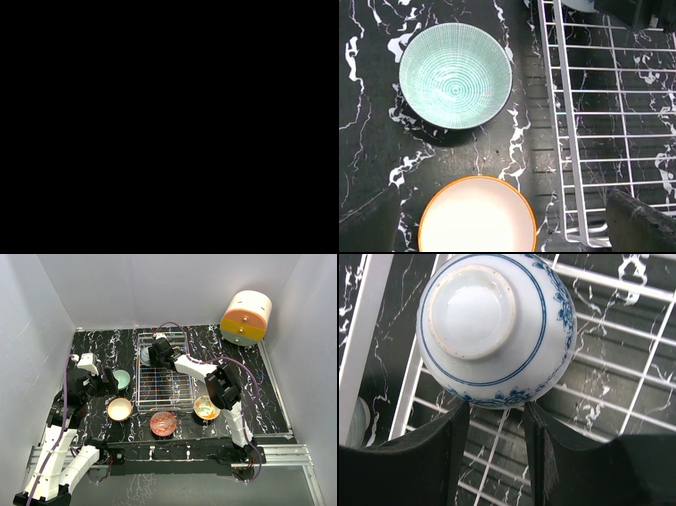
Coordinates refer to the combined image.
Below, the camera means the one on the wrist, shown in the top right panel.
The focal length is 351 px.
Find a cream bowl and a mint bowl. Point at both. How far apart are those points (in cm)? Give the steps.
Cream bowl: pixel (478, 236), depth ≈ 35.9 cm
Mint bowl: pixel (456, 75), depth ≈ 38.7 cm
Gap in the image plane ≈ 17.4 cm
Depth gap = 38.7 - 35.9 = 2.8 cm
Straight-line distance = sqrt(gap in the image plane^2 + depth gap^2) = sqrt(17.4^2 + 2.8^2) = 17.6 cm
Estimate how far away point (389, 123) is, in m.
0.38
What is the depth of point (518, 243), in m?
0.35
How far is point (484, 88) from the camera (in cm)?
38.5
